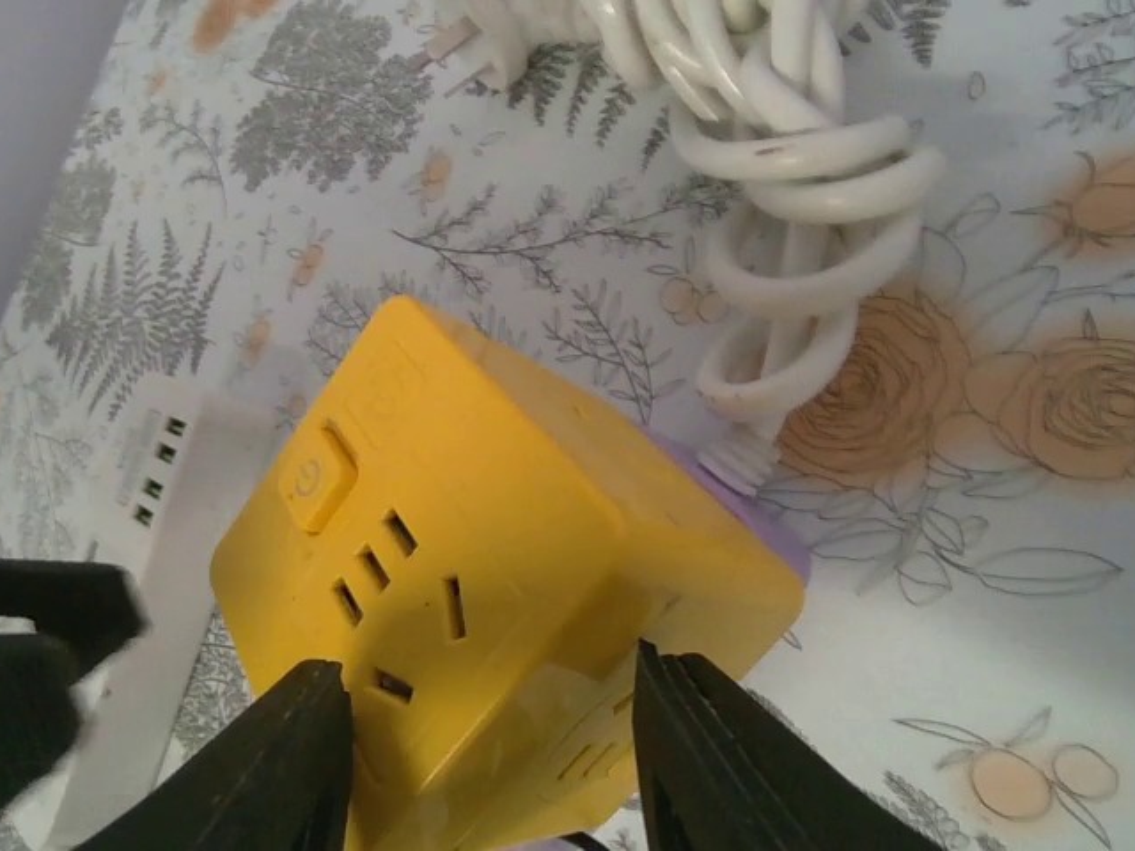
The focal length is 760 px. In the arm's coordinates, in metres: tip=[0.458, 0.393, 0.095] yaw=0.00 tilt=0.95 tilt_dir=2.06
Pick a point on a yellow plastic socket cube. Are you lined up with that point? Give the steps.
Yellow plastic socket cube: at (502, 534)
Spot straight below the gripper: (510, 702)
Error right in the image ≈ 0.008 m
Error up in the image ≈ 0.018 m
Image right, in the arm's axes = (cos(yaw), sin(yaw)) = (cos(0.00), sin(0.00)) = (1.000, 0.000)
Image up, in the arm's axes = (-sin(yaw), cos(yaw)) = (0.000, 1.000)
Move = error right · image right + error up · image up = 0.008 · (1.000, 0.000) + 0.018 · (0.000, 1.000) = (0.008, 0.018) m
Target = tip + move = (0.458, 0.393) + (0.008, 0.018) = (0.466, 0.411) m
Length of the move = √(0.008² + 0.018²) = 0.01970 m
Lined up (within 0.02 m)? 0.01970 < 0.02, so yes
